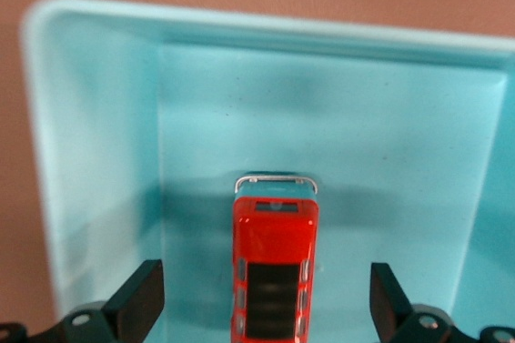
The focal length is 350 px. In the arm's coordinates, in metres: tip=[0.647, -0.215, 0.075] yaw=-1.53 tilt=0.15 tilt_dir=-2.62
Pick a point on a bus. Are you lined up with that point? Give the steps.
Bus: pixel (274, 277)
Going straight down, the gripper lands at: (269, 249)
Offset right in the picture ≈ 0.001 m
Offset up in the picture ≈ -0.016 m
Picture right, in the arm's axes = (cos(yaw), sin(yaw)) = (cos(-1.53), sin(-1.53)) = (0.041, -0.999)
Picture up, in the arm's axes = (-sin(yaw), cos(yaw)) = (0.999, 0.041)
Move = offset right × picture right + offset up × picture up = 0.001 × (0.041, -0.999) + (-0.016) × (0.999, 0.041) = (-0.016, -0.002) m
New position = tip + move = (0.647, -0.215) + (-0.016, -0.002) = (0.631, -0.217) m
Length of the move = √((-0.016)² + (-0.002)²) = 0.016 m
Lined up (within 0.02 m)? 0.016 < 0.02, so yes
